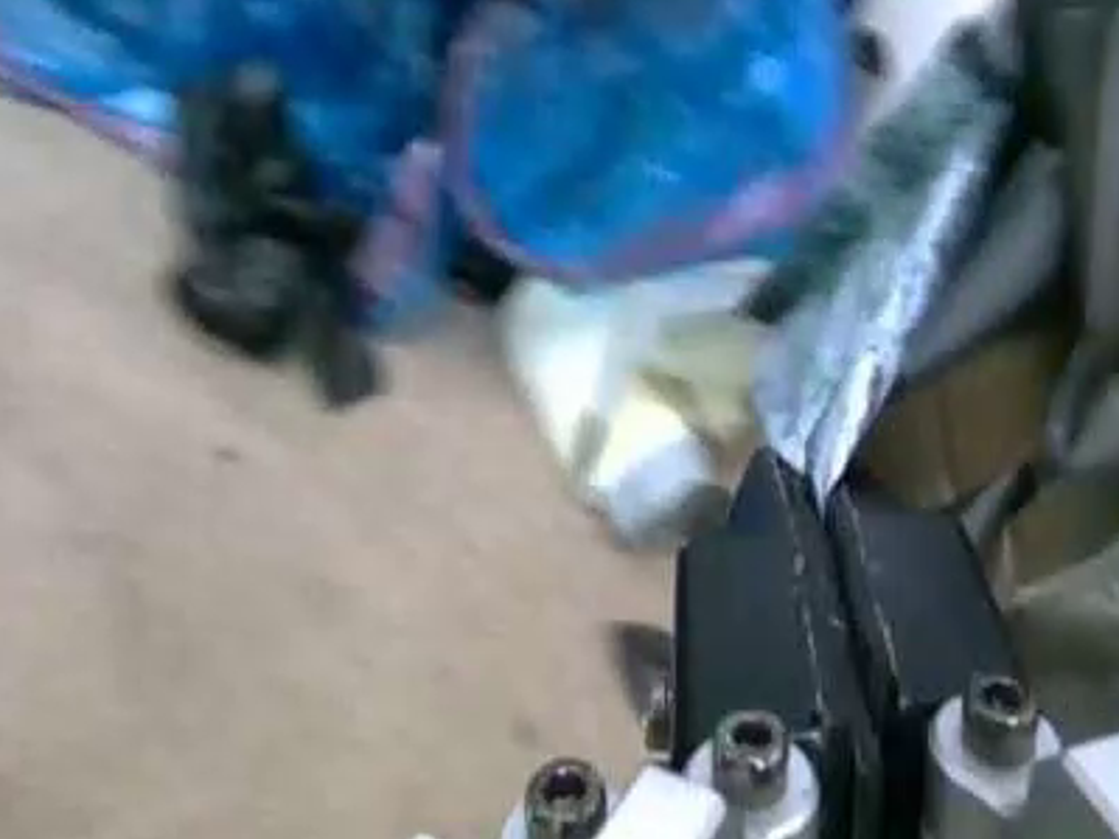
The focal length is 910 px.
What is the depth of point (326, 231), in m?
0.549
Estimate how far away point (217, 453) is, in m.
0.468
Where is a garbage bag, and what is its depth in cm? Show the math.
Location: (643, 119)
Opposite edges: (450, 159), (844, 38)
Size in the image = √((844 − 450)² + (159 − 38)²) = 412 px
True size ≈ 27.1 cm
Depth = focal length × true size / size in the image = 910 × 27.1 / 412 = 59.9 cm
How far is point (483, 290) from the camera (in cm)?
63.4
